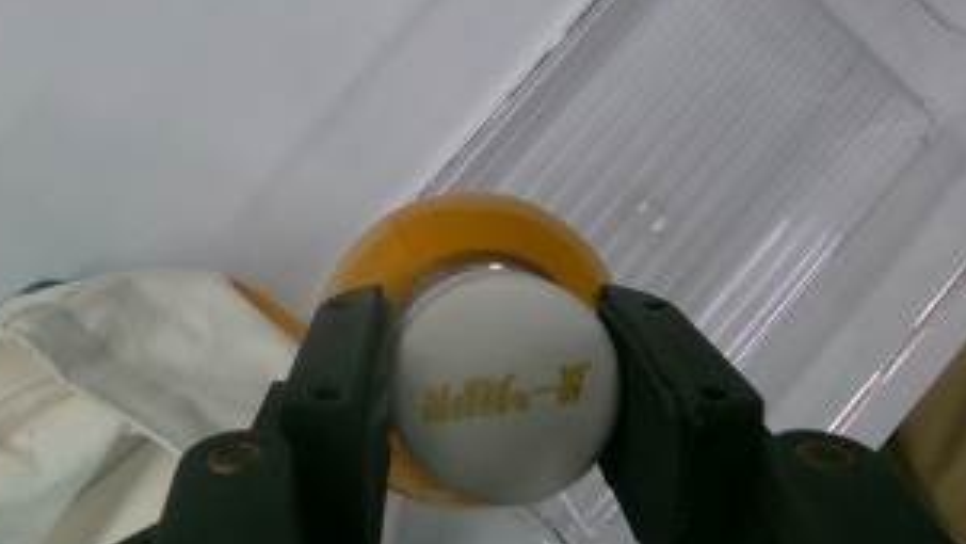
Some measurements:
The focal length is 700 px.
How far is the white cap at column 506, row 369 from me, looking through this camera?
Somewhere near 0.088 meters.

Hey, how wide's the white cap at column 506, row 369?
The white cap at column 506, row 369: about 0.028 meters.

